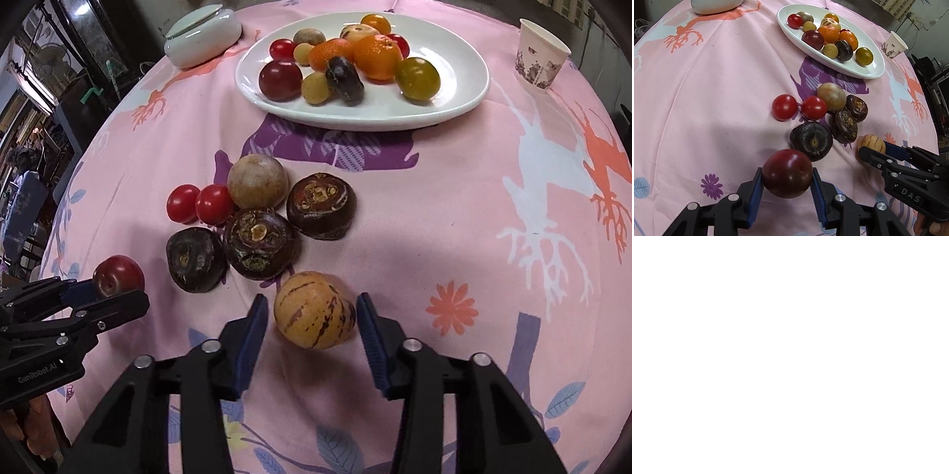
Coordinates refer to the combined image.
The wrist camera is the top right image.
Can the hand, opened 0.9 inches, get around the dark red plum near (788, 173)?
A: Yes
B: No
B
